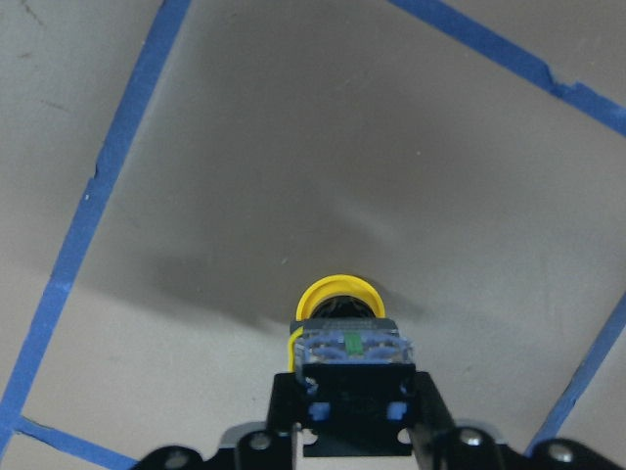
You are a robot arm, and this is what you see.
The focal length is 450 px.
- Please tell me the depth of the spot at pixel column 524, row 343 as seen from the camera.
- 8.4 inches.
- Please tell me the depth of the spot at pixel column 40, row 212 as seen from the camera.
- 7.5 inches.
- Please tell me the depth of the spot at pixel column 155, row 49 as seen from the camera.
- 7.1 inches.
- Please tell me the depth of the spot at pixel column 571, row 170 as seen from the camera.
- 7.8 inches.
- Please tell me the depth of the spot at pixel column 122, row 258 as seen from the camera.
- 7.7 inches.
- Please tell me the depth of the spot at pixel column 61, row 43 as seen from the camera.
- 7.0 inches.
